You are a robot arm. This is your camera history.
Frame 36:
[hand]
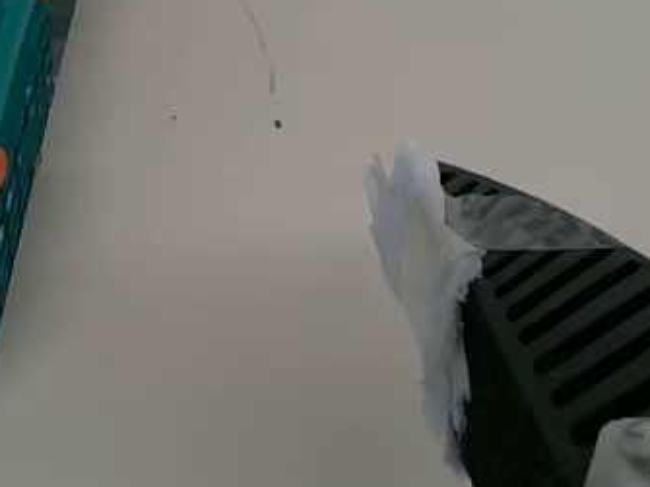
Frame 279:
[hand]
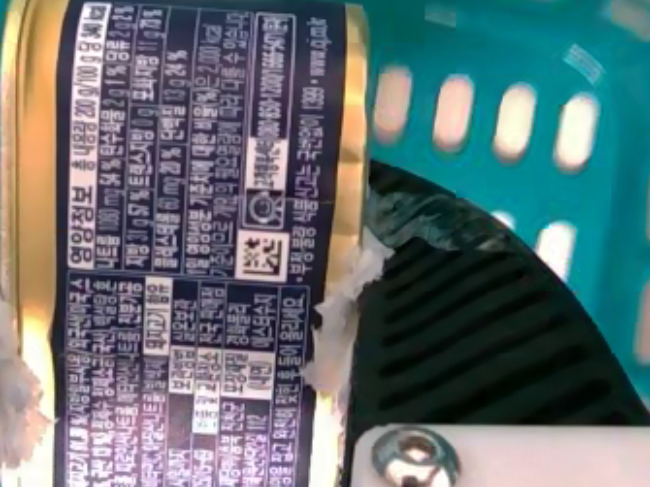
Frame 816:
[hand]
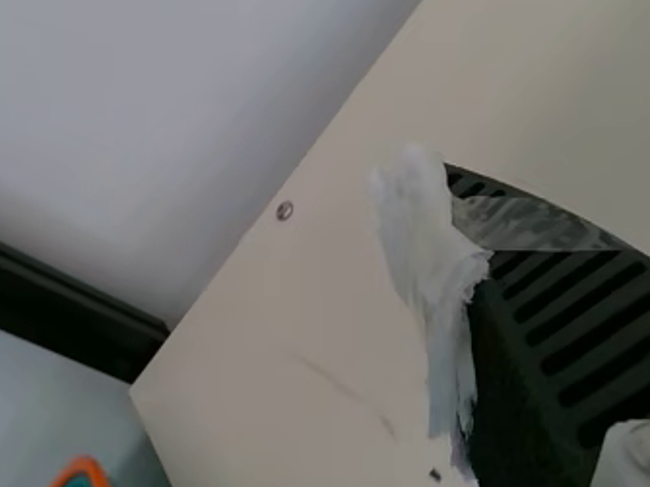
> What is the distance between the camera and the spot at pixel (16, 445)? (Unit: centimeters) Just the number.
56.7
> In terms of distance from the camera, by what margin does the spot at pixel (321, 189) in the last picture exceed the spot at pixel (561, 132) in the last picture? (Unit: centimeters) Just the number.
9.4
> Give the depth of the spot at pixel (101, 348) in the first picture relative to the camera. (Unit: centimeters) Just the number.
32.3
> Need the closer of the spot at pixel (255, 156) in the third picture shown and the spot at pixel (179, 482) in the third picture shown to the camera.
spot at pixel (179, 482) in the third picture shown
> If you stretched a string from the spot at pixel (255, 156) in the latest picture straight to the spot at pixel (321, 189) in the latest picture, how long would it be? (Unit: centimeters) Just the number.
8.6
